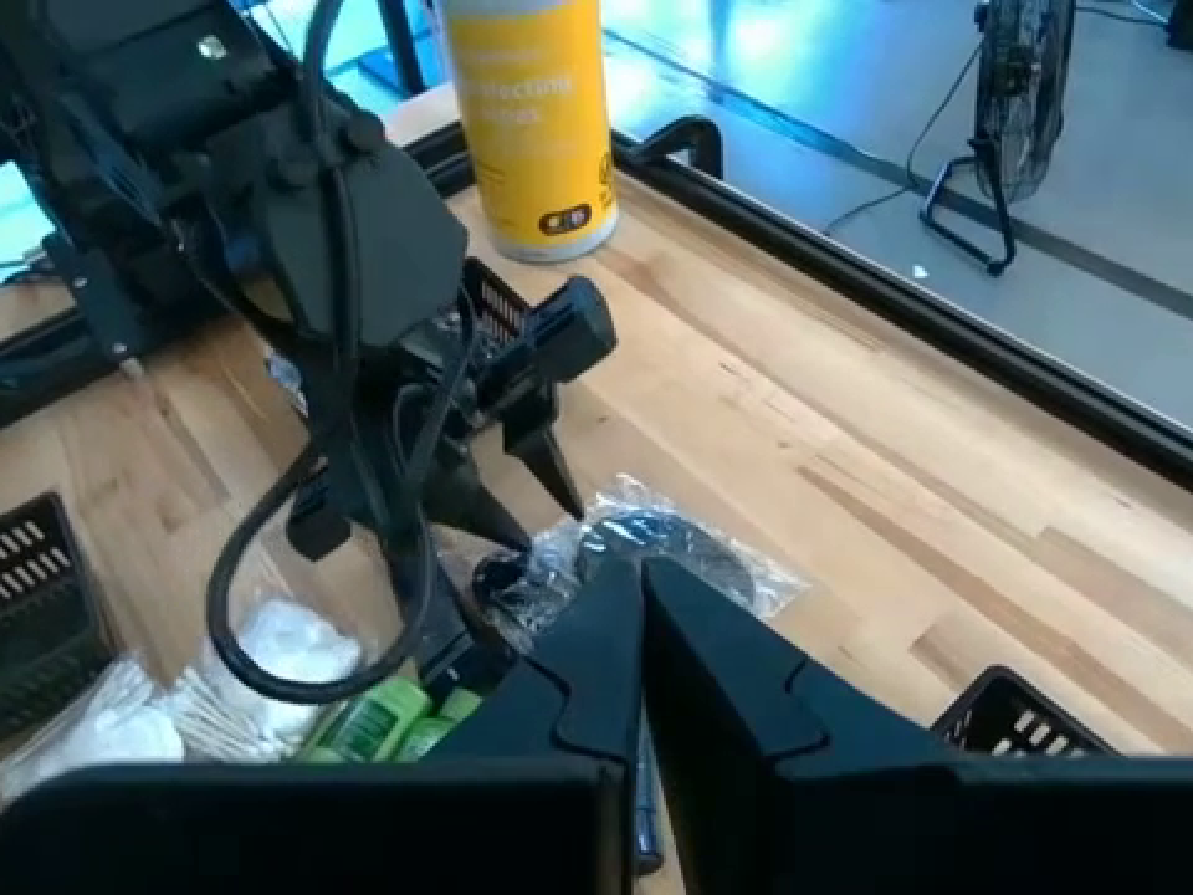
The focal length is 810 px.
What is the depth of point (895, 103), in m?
2.405
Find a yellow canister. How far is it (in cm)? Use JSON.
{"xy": [520, 41], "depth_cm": 49.8}
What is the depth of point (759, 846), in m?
0.061
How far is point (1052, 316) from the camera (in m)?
1.747
